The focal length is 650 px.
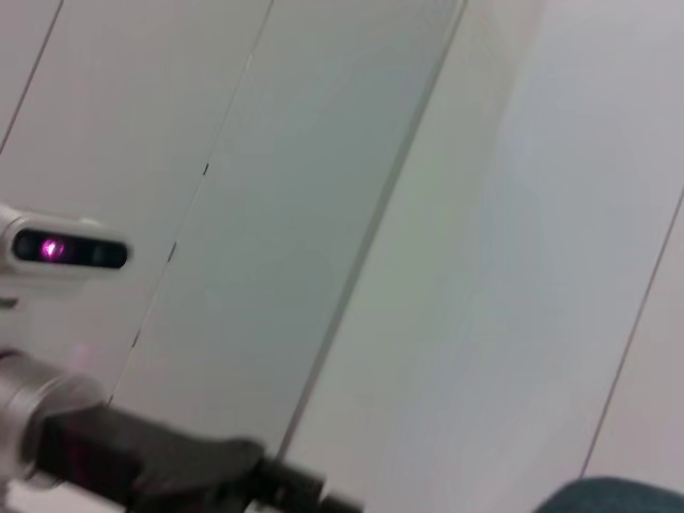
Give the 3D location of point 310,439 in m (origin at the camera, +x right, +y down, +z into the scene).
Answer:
(-0.064, 0.301, 1.075)

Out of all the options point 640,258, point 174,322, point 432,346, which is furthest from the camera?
point 174,322

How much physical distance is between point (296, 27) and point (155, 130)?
0.989 ft

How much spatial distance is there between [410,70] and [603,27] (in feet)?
1.540

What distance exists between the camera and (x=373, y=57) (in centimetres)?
116.3

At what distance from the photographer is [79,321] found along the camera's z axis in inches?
43.58

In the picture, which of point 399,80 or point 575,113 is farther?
point 399,80

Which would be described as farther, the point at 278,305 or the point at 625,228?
the point at 278,305

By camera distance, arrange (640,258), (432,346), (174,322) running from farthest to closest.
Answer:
(174,322)
(432,346)
(640,258)

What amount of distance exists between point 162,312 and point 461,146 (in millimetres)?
574

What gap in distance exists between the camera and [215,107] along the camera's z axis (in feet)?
3.640

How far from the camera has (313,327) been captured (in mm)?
1176

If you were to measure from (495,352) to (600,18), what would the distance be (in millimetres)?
410

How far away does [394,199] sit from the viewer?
3.701 feet

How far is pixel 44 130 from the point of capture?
3.449 ft

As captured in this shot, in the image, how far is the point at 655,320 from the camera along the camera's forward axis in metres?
0.552

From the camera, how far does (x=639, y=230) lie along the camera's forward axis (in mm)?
600

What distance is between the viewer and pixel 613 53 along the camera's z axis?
2.365ft

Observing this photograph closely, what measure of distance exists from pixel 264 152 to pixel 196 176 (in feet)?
0.410

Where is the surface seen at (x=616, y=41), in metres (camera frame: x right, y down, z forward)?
(0.296, -0.241, 0.724)

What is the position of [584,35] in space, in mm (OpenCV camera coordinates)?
(282, -267, 784)

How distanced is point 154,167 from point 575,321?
0.749 metres

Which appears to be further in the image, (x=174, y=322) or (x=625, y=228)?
(x=174, y=322)
